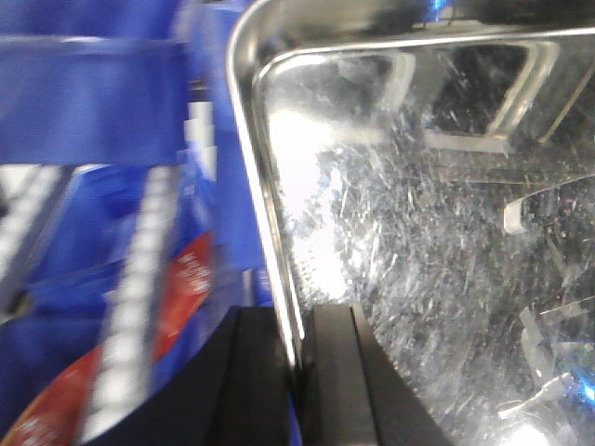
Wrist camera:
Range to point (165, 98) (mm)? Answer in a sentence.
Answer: The camera is 571 millimetres from point (165, 98).
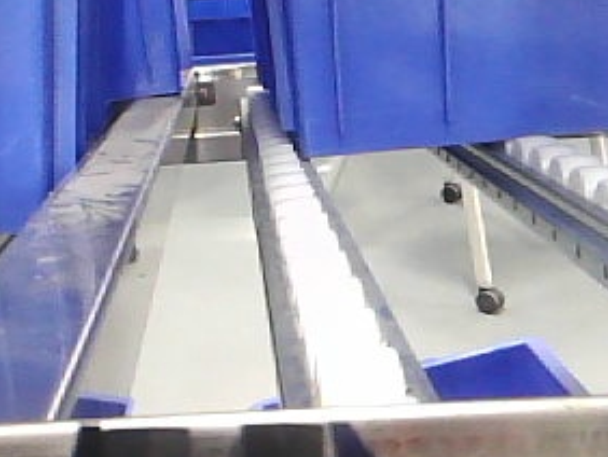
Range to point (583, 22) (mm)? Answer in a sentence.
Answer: The camera is 670 millimetres from point (583, 22).
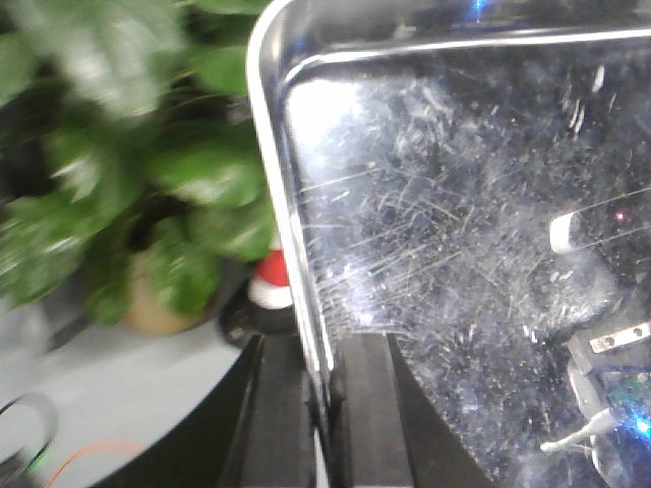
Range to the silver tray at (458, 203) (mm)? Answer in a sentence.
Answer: The camera is 167 millimetres from the silver tray at (458, 203).
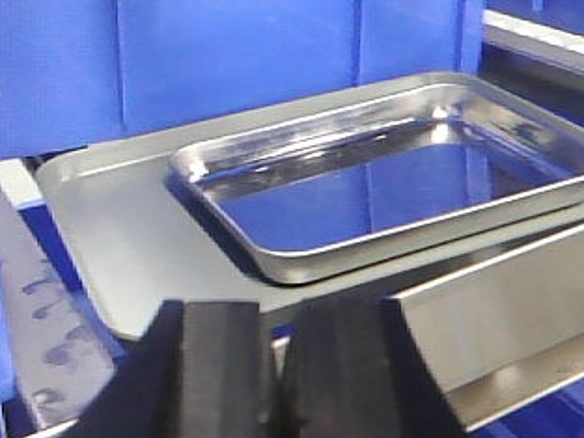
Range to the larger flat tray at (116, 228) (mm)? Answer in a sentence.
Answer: The camera is 571 millimetres from the larger flat tray at (116, 228).
